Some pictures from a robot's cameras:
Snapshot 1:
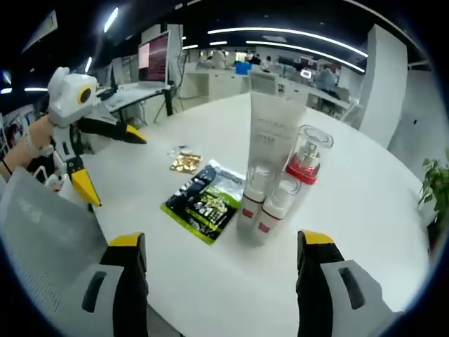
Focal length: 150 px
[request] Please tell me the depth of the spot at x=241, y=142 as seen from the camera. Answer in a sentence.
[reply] In this image, the depth of the spot at x=241, y=142 is roughly 42.3 cm.
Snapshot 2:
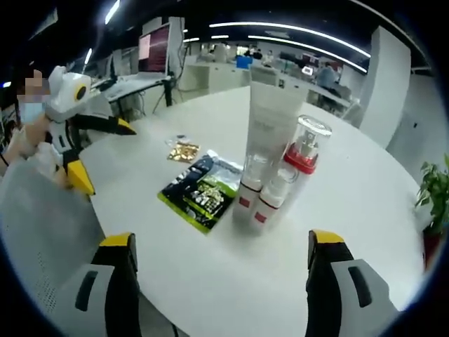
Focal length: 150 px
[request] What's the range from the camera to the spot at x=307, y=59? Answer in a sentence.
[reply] The camera's distance to the spot at x=307, y=59 comes out to 312.6 cm.
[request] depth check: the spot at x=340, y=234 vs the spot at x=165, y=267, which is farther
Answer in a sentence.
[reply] Of the spot at x=340, y=234 and the spot at x=165, y=267, the camera is farther from the spot at x=340, y=234.
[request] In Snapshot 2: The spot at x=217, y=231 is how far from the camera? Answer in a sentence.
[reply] Along the camera's viewing axis, the spot at x=217, y=231 is 20.9 cm out.
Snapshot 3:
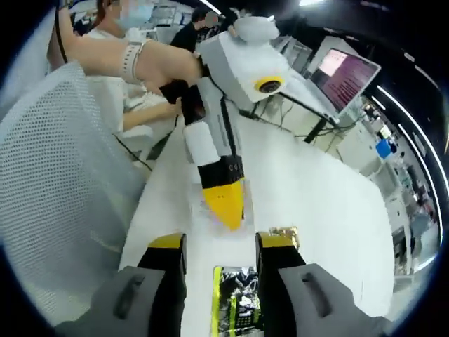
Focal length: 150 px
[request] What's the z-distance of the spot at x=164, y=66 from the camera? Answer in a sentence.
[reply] From where the picture was taken, the spot at x=164, y=66 is about 11.4 cm away.
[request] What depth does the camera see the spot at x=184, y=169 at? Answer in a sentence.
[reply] The camera is separated from the spot at x=184, y=169 by 24.9 cm.
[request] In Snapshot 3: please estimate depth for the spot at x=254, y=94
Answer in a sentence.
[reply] The camera sees the spot at x=254, y=94 at a depth of 13.0 cm.
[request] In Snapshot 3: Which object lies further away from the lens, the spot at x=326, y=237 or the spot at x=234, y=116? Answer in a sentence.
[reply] As for the spot at x=326, y=237 and the spot at x=234, y=116, the farther away is the spot at x=326, y=237.
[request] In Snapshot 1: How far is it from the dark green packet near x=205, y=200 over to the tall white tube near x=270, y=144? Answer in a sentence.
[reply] The 3D distance between the dark green packet near x=205, y=200 and the tall white tube near x=270, y=144 comes to 15.8 cm.
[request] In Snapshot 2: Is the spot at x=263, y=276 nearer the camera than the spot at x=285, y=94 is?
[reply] Nope
